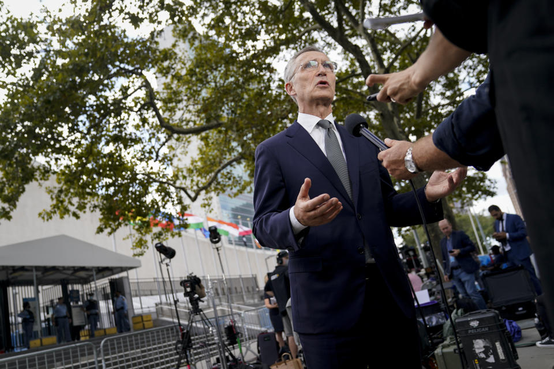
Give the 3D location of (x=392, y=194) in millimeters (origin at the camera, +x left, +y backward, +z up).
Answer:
(-603, -2346, -53)

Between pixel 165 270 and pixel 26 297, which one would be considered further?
pixel 165 270

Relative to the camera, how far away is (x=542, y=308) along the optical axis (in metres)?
5.78

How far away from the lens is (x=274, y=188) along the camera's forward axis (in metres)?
2.18

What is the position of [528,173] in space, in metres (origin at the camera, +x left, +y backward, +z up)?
(-0.46, -0.82, 0.02)

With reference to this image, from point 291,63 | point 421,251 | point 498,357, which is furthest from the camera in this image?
point 421,251

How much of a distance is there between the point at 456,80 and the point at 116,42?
544 inches

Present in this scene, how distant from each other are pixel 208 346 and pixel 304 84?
999 centimetres

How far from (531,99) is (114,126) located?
13769 mm

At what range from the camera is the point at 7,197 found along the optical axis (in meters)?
12.3

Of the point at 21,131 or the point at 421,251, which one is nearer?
the point at 21,131

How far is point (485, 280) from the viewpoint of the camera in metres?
8.98

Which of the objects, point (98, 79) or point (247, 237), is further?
point (247, 237)

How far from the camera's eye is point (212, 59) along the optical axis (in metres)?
15.1

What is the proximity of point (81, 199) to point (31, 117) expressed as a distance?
4.01m

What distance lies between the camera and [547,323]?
5676 millimetres

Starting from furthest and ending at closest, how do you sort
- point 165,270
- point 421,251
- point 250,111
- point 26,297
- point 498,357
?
point 165,270 → point 421,251 → point 26,297 → point 250,111 → point 498,357

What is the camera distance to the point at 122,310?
19031 mm

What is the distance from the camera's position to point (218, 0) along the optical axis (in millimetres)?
13344

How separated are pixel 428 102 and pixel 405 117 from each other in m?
1.81

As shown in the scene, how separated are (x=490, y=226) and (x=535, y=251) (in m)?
79.5

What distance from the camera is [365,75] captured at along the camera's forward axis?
1247 cm

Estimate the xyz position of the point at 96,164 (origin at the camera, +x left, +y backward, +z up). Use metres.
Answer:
(5.47, -13.62, 0.62)
